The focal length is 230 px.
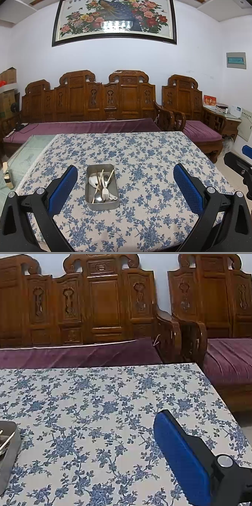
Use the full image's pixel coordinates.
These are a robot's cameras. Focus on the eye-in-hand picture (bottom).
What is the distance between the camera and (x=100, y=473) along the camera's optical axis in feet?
1.534

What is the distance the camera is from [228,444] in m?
0.531

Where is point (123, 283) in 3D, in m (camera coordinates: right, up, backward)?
(0.004, 0.641, -1.435)

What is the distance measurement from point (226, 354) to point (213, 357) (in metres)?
0.121

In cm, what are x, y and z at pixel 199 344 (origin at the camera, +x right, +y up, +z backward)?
(34.5, 14.9, -100.2)

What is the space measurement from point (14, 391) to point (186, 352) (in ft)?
2.784

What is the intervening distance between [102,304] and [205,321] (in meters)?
0.742

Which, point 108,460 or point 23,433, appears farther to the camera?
point 23,433

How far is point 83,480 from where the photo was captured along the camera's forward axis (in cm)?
44.5

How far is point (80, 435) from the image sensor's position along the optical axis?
571 mm

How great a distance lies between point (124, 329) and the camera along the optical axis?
1.502 metres

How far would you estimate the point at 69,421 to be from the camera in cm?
62.1

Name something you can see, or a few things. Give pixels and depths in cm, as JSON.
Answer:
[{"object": "rectangular metal tin", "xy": [3, 485], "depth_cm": 38.7}, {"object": "blue-flowered tablecloth", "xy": [99, 415], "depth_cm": 65.4}]

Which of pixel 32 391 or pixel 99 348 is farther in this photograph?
pixel 99 348

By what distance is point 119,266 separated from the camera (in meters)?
1.402

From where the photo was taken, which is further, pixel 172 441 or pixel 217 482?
pixel 172 441

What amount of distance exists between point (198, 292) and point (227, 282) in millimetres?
259

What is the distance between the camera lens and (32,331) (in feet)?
4.840
